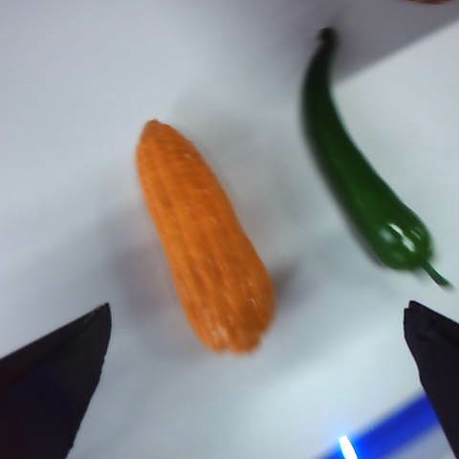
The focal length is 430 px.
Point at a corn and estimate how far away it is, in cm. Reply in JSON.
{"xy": [206, 249], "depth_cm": 20.7}
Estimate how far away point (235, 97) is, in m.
0.288
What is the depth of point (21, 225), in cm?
27.0
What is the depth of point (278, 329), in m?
0.255
